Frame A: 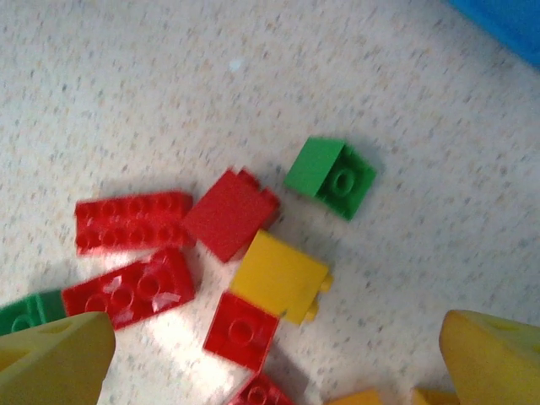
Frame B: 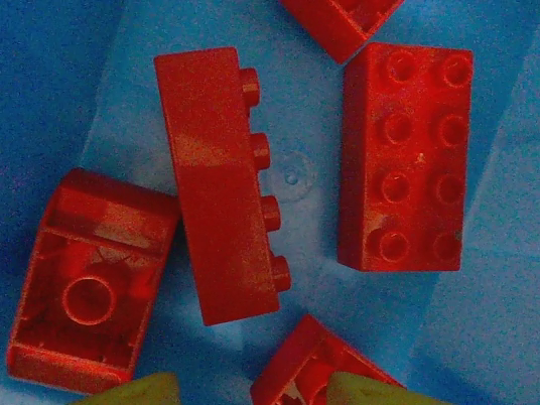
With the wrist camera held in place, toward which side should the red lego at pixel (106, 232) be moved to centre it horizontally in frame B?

right

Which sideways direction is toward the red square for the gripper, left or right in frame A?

left

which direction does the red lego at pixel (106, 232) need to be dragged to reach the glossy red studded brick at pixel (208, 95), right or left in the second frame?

right

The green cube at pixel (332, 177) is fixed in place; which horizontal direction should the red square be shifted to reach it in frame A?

right

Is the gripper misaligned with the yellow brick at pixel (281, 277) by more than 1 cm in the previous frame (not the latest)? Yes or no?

yes

